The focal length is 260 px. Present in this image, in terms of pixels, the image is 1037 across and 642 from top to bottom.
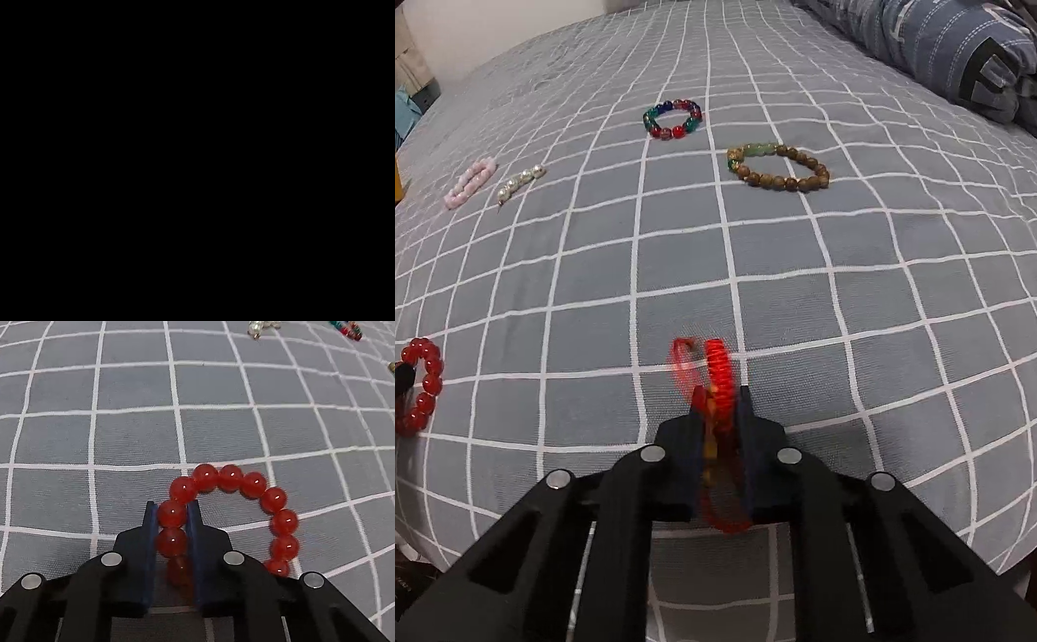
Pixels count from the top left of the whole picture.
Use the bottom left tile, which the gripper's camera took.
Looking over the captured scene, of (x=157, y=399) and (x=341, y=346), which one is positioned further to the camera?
(x=341, y=346)

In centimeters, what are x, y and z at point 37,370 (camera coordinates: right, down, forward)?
(-11.2, -7.6, 14.6)

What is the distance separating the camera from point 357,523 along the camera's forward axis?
0.137 metres

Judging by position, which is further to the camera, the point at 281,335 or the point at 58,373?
the point at 281,335

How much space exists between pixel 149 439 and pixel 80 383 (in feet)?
0.207

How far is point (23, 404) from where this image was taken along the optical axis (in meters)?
0.136

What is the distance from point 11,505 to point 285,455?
15.8 centimetres

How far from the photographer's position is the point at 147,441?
0.140 meters

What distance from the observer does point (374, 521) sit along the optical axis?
0.140 m

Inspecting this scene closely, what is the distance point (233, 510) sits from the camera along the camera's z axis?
0.132 metres

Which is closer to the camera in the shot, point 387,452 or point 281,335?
point 387,452

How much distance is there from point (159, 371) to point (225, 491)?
0.090 m

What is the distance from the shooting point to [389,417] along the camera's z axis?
18.6 centimetres

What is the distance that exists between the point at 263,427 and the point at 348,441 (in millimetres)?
69

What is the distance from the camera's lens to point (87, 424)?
0.138 metres

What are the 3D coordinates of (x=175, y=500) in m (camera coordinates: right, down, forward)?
(-0.011, 0.009, 0.127)

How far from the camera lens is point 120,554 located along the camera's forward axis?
8.0 cm
